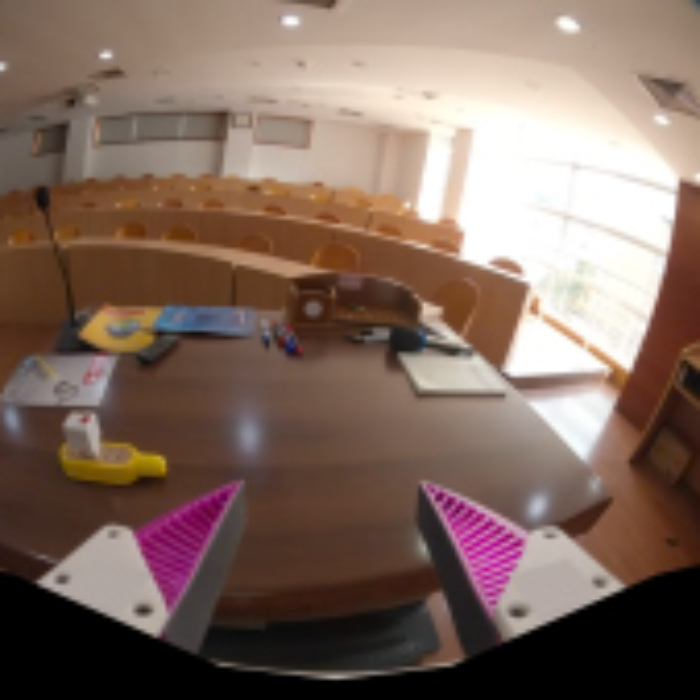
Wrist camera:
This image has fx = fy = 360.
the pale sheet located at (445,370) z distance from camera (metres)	0.93
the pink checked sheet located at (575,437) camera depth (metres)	No pink checked sheet in view
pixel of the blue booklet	(205,321)
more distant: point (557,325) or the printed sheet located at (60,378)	point (557,325)
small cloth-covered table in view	NO
